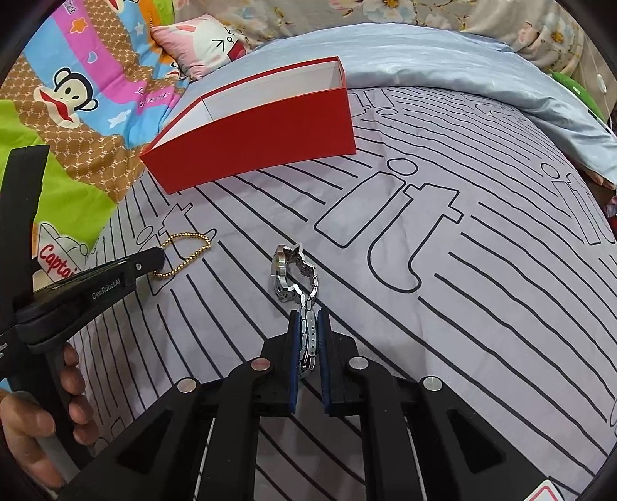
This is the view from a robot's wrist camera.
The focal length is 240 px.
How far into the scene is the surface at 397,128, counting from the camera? About 21.0 cm.
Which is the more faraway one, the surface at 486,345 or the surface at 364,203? The surface at 364,203.
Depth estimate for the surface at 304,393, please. About 11.0 cm.
